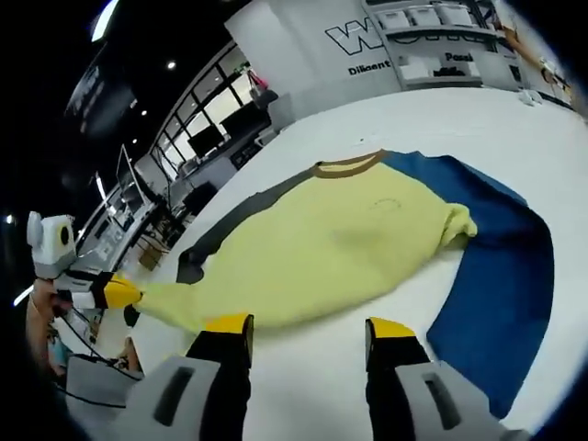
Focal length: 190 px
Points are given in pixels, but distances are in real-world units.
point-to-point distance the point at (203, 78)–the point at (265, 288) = 450 centimeters.
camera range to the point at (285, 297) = 17 centimeters.
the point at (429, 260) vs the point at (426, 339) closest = The point at (426, 339).
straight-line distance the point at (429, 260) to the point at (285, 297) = 13 centimeters.
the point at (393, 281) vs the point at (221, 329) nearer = The point at (221, 329).
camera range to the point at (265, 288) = 19 centimeters.
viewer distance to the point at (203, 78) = 263 centimeters.
